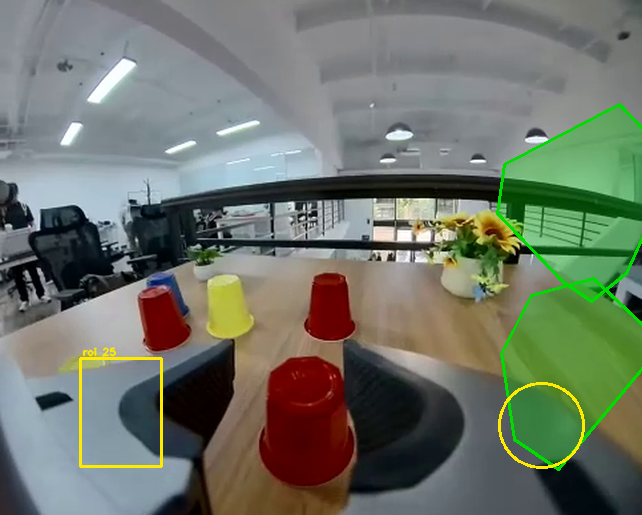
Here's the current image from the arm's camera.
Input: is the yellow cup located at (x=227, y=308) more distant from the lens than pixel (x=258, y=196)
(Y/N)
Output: N.
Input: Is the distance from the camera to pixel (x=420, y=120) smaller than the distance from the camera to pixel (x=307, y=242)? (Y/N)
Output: N.
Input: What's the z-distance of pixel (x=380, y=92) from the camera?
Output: Approx. 145 inches.
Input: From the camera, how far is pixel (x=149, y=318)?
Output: Approx. 8 inches.
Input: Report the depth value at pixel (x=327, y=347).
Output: Approx. 10 inches.
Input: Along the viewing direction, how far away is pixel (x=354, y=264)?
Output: Approx. 23 inches.
